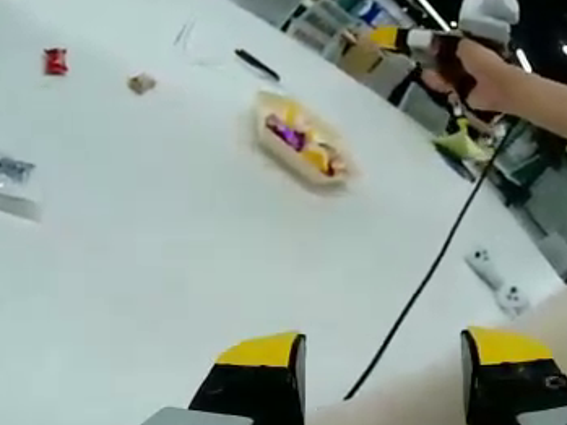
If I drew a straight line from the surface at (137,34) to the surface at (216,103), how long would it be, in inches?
They're about 7.4 in apart.

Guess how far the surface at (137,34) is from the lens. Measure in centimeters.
It's roughly 47.5 cm from the lens.

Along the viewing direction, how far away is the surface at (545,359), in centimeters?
Depth: 6.7 cm.

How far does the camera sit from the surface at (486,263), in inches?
Maybe 26.0 in.

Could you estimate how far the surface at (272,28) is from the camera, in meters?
Roughly 1.077 m.

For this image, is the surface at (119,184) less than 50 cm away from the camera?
yes

